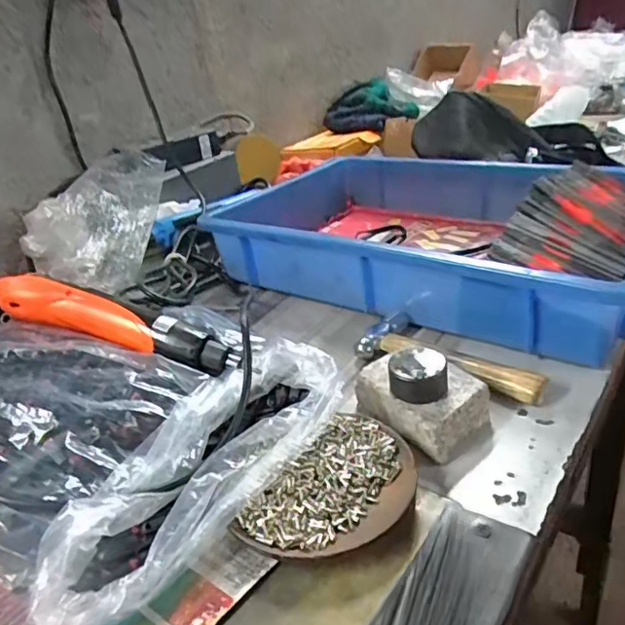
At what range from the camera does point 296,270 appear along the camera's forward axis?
1.855ft

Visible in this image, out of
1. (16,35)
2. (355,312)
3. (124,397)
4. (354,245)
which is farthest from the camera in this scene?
(16,35)

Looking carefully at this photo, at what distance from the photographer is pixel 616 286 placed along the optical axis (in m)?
0.37

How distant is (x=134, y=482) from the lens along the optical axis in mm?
337

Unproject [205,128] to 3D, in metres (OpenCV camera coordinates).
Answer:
(-0.161, -0.279, 0.855)

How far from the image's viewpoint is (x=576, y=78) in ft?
4.52

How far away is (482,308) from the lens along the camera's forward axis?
462mm

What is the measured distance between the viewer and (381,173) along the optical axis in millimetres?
767

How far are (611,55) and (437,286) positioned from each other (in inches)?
49.41

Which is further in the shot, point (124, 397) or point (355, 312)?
point (355, 312)

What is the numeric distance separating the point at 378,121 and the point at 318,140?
0.377 ft

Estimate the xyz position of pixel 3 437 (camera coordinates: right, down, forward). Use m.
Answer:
(-0.192, 0.078, 0.351)

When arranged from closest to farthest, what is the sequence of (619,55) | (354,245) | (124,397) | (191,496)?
(191,496) < (124,397) < (354,245) < (619,55)

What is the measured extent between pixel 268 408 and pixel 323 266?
0.576ft

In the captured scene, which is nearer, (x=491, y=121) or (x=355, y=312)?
(x=355, y=312)

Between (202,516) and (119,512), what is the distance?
4.5 centimetres

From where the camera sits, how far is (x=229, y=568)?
0.993 feet

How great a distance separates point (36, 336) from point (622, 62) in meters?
1.48

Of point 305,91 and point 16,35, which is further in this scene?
point 305,91

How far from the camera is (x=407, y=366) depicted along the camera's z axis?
1.217 feet

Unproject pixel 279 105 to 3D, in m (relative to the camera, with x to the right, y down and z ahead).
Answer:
(-0.059, -0.375, 1.026)

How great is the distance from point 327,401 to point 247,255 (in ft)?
0.85

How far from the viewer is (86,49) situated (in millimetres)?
682
